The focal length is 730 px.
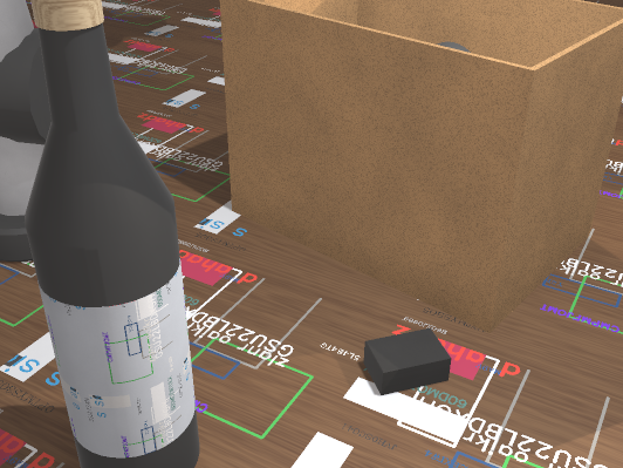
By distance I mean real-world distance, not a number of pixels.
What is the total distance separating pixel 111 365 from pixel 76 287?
52 mm

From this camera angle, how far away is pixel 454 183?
55.3 centimetres

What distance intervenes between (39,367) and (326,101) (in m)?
0.308

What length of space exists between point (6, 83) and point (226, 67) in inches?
7.45

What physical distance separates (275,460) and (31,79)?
36.0 centimetres

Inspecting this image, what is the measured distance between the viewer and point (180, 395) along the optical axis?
43.3cm

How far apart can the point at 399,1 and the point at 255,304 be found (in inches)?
13.96

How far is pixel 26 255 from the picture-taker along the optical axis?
2.189 feet

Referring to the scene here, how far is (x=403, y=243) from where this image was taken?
0.613 m

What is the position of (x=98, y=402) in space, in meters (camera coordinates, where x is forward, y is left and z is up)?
(0.407, 0.118, -0.093)

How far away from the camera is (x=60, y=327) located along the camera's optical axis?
387 millimetres

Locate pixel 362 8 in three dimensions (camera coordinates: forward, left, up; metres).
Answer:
(0.785, -0.055, 0.243)

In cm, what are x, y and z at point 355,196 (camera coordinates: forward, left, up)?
(62.9, -3.8, 3.2)

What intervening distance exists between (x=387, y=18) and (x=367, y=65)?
9.08 inches

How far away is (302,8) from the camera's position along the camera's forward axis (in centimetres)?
72.3

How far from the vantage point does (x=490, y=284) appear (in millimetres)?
569

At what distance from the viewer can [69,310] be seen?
1.230ft

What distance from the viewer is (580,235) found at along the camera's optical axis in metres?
0.693
